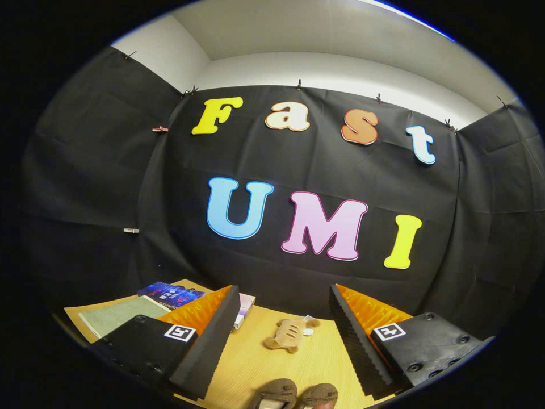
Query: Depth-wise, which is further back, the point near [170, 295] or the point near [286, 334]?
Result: point near [170, 295]
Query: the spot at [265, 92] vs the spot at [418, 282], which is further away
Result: spot at [265, 92]
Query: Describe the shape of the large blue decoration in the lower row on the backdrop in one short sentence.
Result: It is shaped like the capital letter U.
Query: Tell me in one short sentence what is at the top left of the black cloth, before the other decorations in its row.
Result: It is a yellow cut-out letter F.
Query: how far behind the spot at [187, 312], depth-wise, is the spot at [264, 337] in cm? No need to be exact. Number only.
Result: 41
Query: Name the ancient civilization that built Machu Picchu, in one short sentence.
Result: Machu Picchu was built by the Inca.
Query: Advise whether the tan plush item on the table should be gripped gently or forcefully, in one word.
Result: Gently
